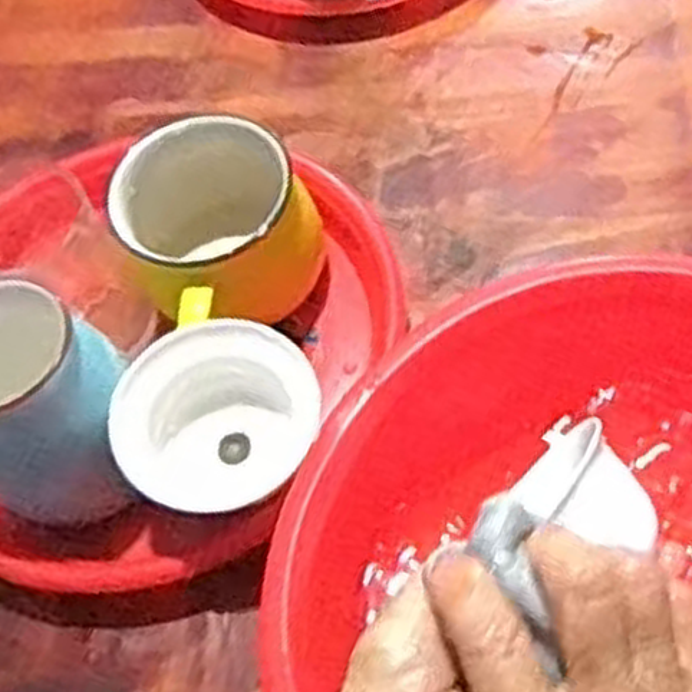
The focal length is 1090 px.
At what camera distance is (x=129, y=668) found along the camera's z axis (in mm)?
515

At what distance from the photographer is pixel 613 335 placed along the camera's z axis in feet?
1.550

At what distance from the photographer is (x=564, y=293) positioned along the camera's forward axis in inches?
18.14

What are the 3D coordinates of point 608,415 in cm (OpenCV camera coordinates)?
(12.2, 3.2, 49.2)

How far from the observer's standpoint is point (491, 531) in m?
0.344

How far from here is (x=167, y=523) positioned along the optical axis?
539 millimetres

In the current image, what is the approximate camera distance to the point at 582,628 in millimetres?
308

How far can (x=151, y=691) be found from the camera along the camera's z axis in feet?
1.665

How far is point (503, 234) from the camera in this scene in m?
0.591

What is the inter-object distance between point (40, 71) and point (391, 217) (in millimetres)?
259

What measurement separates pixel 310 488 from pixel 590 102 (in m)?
0.315

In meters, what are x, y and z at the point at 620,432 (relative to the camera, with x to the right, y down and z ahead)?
(0.128, 0.040, 0.491)

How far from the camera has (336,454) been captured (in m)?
0.449

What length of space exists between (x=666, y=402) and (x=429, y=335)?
0.119 m

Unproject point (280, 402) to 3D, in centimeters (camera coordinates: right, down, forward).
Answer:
(-2.8, 2.6, 52.0)
